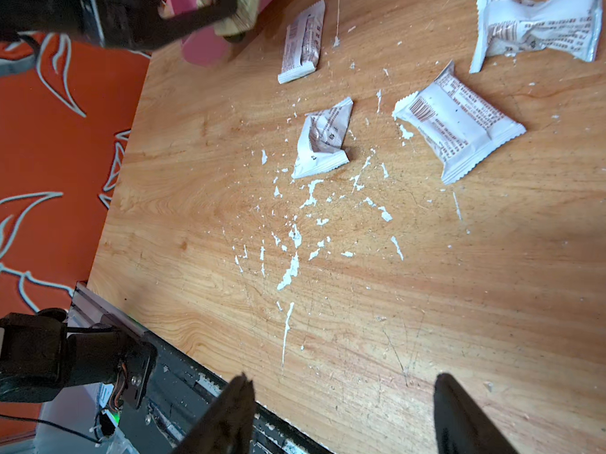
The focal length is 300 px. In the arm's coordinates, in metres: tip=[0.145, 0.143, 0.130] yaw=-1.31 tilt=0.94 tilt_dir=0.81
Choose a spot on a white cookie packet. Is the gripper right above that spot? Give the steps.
White cookie packet: at (463, 126)
Going straight down, the gripper lands at: (454, 356)
Gap right in the picture ≈ 0.025 m
Gap up in the picture ≈ 0.135 m
Picture right, in the arm's axes = (cos(yaw), sin(yaw)) = (cos(-1.31), sin(-1.31)) = (0.258, -0.966)
Picture up, in the arm's axes = (-sin(yaw), cos(yaw)) = (0.966, 0.258)
Move = gap right × picture right + gap up × picture up = 0.025 × (0.258, -0.966) + 0.135 × (0.966, 0.258) = (0.137, 0.011) m
Goal = tip + move = (0.145, 0.143) + (0.137, 0.011) = (0.282, 0.154) m
Length of the move = √(0.137² + 0.011²) = 0.137 m
Lined up (within 0.02 m)? 0.137 ≥ 0.02, so no
